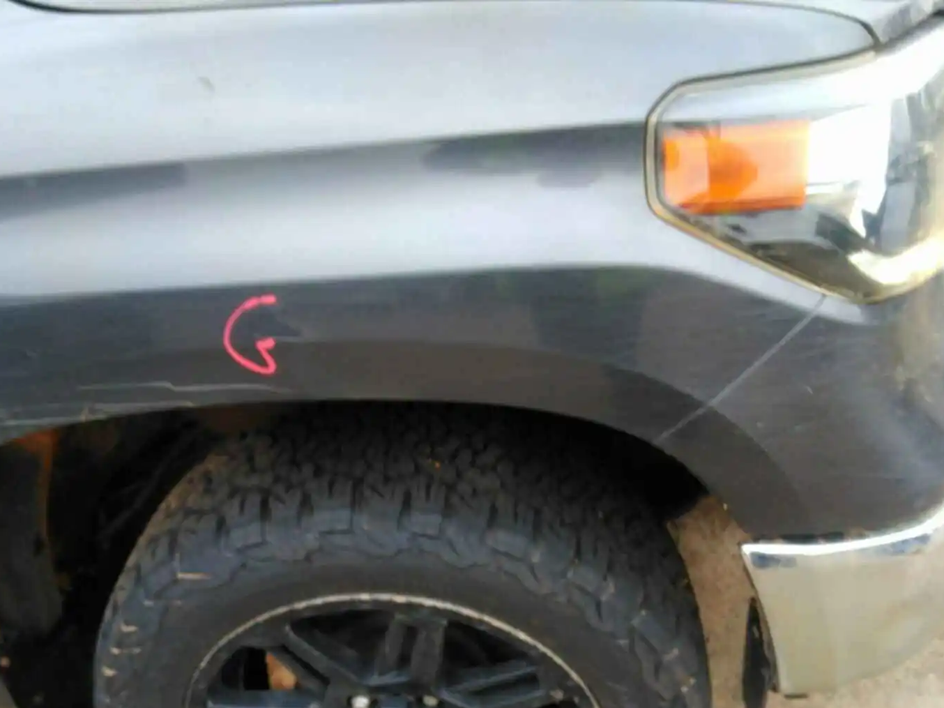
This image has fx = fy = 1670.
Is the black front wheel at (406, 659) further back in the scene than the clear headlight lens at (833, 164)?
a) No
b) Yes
b
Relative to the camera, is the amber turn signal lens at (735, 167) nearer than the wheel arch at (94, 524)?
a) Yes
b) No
a
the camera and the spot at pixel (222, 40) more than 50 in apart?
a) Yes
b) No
a
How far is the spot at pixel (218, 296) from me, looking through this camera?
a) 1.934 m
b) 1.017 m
a
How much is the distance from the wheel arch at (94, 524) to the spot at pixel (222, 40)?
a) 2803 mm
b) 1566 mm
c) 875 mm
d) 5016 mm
c
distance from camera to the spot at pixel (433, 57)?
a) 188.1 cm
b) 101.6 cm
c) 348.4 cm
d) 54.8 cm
a
